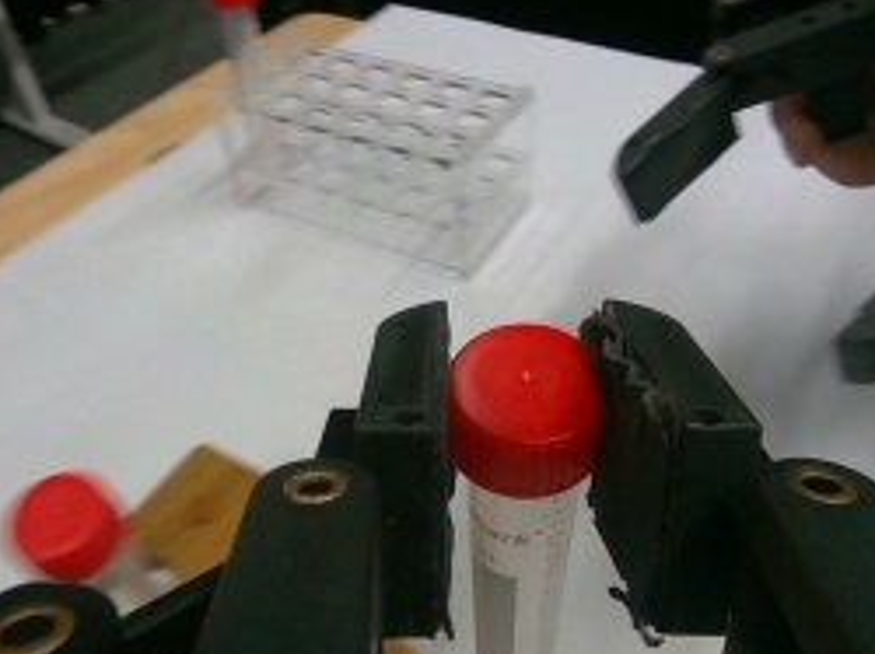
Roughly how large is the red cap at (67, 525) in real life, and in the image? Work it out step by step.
Real span ≈ 2.1 cm
Endpoints: (31, 489), (103, 561)
Span in the image = √((103 − 31)² + (561 − 489)²) = 102 px
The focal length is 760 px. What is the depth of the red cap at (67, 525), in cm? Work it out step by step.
Distance from the camera = focal length × real span / span in the image = 760 × 2.1 / 102 = 15.6 cm
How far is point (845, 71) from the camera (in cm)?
20.8
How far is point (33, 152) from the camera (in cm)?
168.4
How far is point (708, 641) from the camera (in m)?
0.260
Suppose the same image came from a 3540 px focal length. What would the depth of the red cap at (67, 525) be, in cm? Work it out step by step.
Distance from the camera = focal length × real span / span in the image = 3540 × 2.1 / 102 = 72.9 cm
